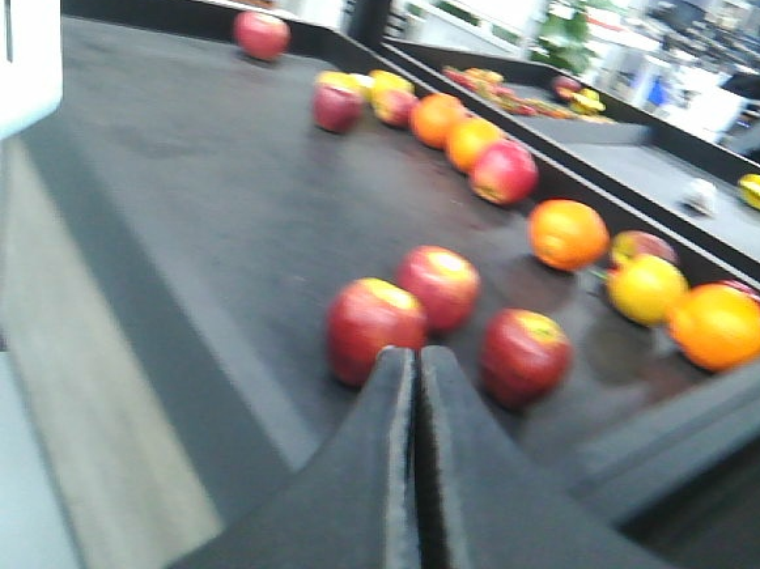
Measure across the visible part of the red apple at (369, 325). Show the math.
True span ≈ 7.8 cm
Edges: (329, 350), (415, 298)
Apparent span = √((415 − 329)² + (350 − 298)²) = 100 px
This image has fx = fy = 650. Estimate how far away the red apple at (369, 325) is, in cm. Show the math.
Depth = focal length × true span / apparent span = 650 × 7.8 / 100 = 50.7 cm
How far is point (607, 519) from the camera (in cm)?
38.5
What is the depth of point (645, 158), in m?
1.63
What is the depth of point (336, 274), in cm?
66.9
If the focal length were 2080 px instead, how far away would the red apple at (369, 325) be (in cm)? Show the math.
Depth = focal length × true span / apparent span = 2080 × 7.8 / 100 = 162.2 cm
